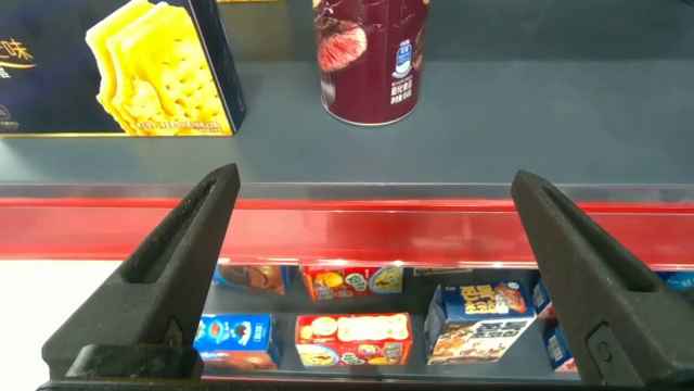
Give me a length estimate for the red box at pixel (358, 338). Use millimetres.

Around 148 mm

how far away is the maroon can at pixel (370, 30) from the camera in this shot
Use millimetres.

Around 188 mm

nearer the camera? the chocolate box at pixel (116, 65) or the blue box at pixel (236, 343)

The chocolate box

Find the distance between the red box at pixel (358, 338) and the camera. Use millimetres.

Around 455 mm

